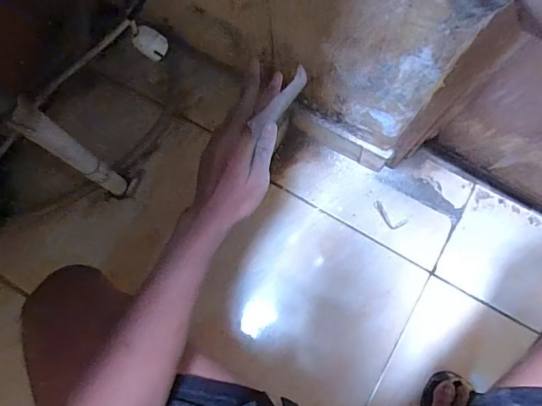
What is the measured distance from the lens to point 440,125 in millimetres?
718

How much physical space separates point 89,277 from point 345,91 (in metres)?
0.456

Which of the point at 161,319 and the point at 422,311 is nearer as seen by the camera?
the point at 161,319

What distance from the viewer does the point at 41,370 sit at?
484mm

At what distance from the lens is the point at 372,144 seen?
2.402 feet

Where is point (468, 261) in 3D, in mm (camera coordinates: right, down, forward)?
(366, 109, 757)

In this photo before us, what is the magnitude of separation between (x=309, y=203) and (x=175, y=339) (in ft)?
1.470

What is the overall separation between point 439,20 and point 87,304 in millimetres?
541

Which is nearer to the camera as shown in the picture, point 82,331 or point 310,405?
point 82,331

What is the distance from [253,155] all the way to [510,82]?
0.382 metres

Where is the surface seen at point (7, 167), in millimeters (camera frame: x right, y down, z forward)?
(-400, -55, 620)

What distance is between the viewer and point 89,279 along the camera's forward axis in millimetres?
538

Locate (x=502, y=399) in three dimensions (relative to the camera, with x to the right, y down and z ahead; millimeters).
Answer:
(242, 206, 427)

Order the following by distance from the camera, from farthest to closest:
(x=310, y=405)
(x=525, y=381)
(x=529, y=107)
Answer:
1. (x=310, y=405)
2. (x=529, y=107)
3. (x=525, y=381)

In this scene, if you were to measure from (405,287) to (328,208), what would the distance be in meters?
0.201

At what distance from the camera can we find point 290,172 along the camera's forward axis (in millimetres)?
812

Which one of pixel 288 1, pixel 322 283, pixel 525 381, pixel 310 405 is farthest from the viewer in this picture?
pixel 322 283

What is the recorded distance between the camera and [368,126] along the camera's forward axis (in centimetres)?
69.0

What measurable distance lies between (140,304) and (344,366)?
1.454 feet

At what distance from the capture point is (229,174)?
0.450 metres

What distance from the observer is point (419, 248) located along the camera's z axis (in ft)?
2.493

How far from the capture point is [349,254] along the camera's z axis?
762mm
